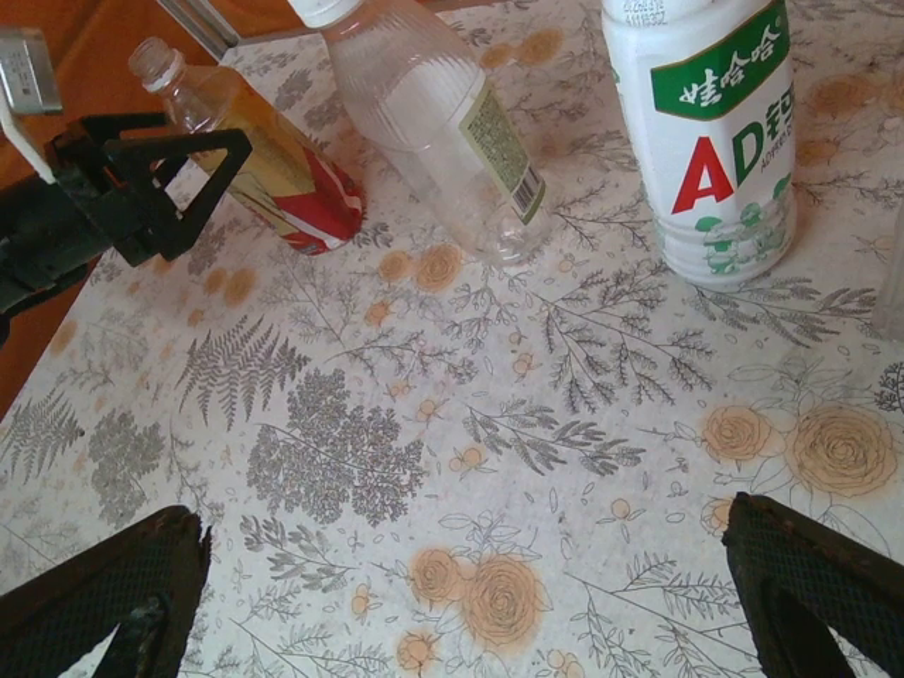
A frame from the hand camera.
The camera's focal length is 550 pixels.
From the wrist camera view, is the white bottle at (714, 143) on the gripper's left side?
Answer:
Nope.
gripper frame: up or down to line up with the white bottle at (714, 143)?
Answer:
Up.
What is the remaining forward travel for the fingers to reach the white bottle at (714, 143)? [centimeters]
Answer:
Approximately 13.8 cm.
